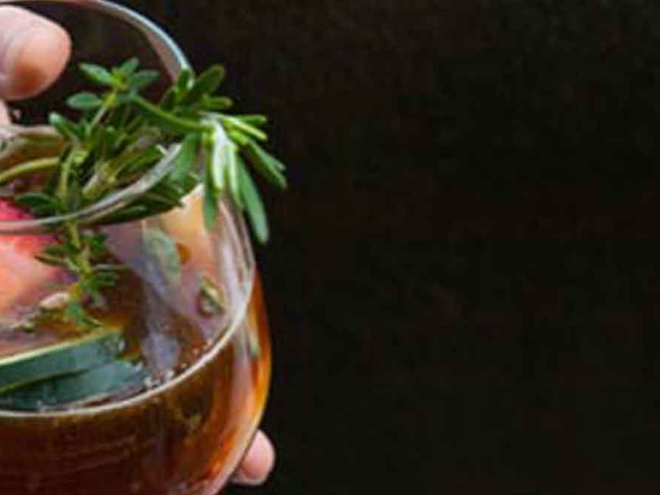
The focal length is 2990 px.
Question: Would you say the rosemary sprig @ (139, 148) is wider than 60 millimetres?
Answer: No.

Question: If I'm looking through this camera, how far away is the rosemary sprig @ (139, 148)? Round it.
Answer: Close to 52 centimetres.

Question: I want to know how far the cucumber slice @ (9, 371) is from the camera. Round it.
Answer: The camera is 53 centimetres from the cucumber slice @ (9, 371).

